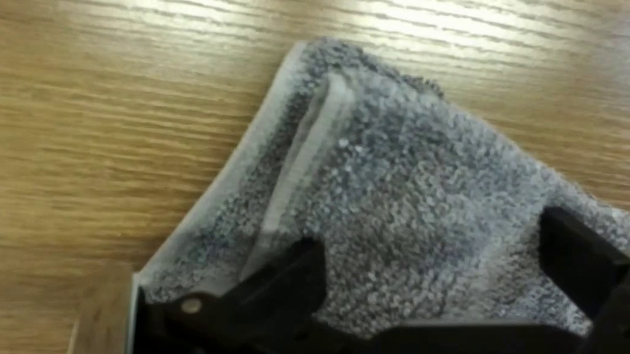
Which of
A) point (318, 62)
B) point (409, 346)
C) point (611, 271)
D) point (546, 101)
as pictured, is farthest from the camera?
point (546, 101)

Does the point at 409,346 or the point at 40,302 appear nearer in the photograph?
the point at 409,346

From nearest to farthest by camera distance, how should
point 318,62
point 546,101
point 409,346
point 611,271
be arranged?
1. point 409,346
2. point 611,271
3. point 318,62
4. point 546,101

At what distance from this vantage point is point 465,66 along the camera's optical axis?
0.505 feet

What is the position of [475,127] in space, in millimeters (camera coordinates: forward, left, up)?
(142, -53, 16)

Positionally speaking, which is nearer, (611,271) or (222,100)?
(611,271)

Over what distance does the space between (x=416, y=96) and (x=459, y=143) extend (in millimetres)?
21

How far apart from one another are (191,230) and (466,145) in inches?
3.63

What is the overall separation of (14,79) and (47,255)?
0.054m

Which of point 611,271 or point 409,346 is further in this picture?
point 611,271

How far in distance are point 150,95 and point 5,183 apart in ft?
0.162

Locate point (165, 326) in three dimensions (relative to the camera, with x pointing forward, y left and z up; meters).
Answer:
(0.100, 0.033, -0.033)

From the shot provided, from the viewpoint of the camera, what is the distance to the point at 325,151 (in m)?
0.135

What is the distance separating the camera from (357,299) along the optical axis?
149 mm

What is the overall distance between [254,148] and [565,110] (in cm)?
11.6

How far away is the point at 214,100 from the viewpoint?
5.66 inches

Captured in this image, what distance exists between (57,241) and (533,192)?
0.156 meters

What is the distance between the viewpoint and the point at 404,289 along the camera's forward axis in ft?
0.494

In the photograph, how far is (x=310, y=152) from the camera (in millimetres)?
135

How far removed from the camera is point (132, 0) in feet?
0.454

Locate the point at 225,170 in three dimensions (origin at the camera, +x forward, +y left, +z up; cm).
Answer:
(14.1, 2.8, 0.2)

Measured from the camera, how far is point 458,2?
0.152m

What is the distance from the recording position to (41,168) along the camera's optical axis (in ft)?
0.457
